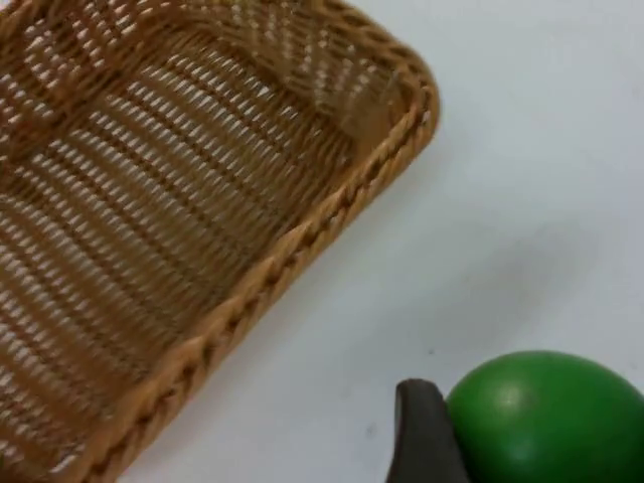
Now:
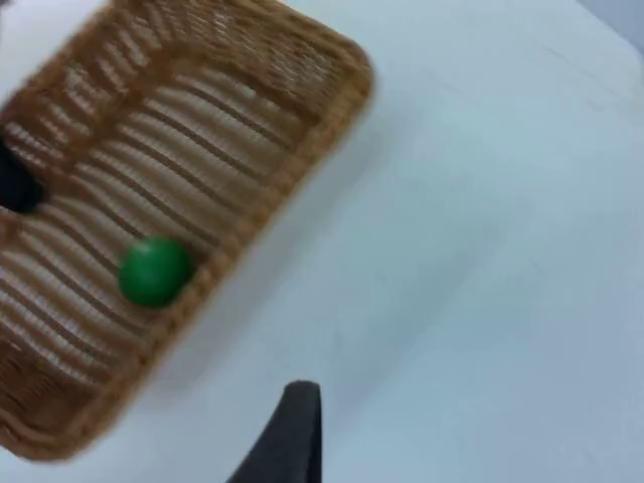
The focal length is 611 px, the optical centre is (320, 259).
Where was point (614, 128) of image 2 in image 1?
out of view
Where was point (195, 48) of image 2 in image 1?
[198, 23]
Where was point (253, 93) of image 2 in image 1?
[266, 91]
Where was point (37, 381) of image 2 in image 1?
out of view
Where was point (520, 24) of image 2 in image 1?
out of view
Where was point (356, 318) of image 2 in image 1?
hidden
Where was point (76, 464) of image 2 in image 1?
out of view
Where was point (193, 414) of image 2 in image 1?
out of view
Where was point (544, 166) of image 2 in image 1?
out of view
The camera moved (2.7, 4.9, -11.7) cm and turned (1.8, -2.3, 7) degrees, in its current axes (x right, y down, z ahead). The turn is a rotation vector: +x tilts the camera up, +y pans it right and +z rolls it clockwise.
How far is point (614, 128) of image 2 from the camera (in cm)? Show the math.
Same point in image 1: out of view, so can't triangulate
Depth: about 52.4 cm
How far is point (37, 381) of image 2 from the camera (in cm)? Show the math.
Same point in image 1: out of view, so can't triangulate
Depth: about 46.8 cm
